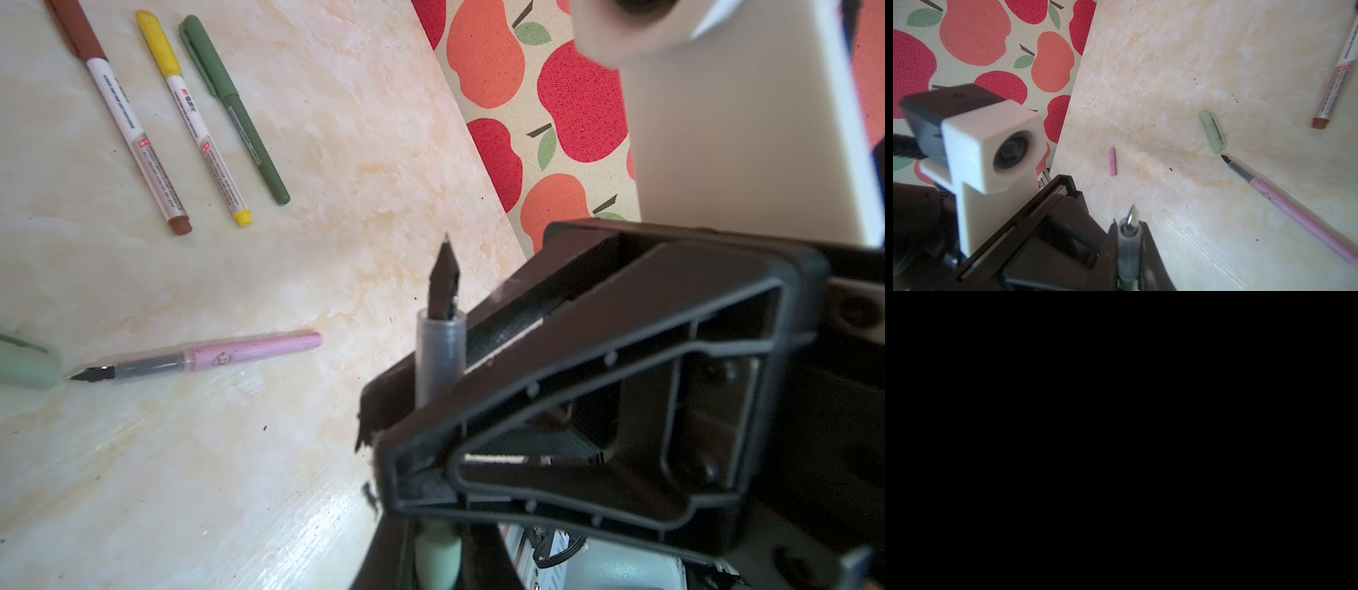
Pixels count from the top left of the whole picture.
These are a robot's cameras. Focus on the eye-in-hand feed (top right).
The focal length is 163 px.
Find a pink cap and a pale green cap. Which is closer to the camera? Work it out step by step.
Pink cap: at (1112, 161), depth ≈ 35.1 cm
Pale green cap: at (1213, 132), depth ≈ 22.0 cm
Depths: 22.0 < 35.1
Closer: pale green cap
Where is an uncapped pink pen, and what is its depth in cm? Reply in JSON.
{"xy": [1296, 214], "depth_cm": 15.3}
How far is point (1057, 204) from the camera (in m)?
0.120
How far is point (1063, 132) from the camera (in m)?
0.582
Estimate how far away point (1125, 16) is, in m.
0.421
